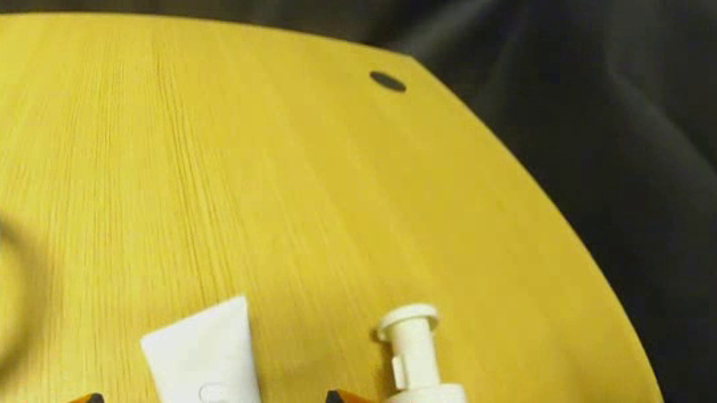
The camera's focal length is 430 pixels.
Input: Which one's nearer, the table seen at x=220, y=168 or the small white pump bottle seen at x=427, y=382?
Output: The small white pump bottle.
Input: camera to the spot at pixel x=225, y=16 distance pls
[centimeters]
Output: 53.0 cm.
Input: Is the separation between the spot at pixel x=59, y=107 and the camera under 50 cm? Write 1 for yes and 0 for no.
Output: 1
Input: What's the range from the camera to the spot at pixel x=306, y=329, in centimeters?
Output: 23.3 cm.
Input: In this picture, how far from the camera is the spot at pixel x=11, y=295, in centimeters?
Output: 16.0 cm.
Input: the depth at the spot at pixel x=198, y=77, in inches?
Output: 15.7 in.
